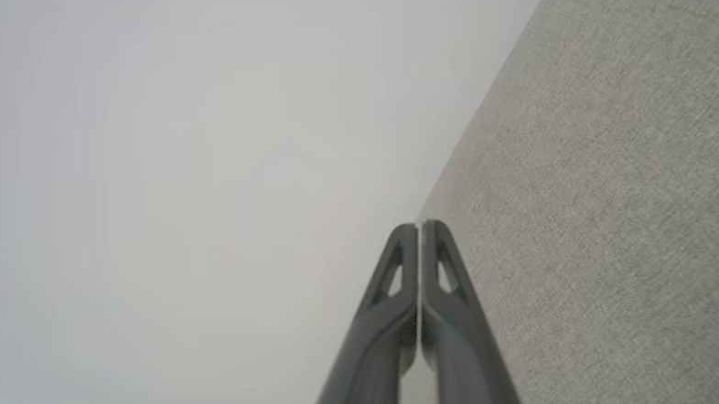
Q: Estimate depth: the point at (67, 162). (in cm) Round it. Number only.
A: 64
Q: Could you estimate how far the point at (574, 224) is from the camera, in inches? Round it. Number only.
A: 8
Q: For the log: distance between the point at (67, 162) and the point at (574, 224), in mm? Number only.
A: 659
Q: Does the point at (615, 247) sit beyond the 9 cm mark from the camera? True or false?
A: True.
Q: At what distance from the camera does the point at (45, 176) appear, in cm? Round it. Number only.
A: 66
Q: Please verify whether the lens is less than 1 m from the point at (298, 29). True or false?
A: True.
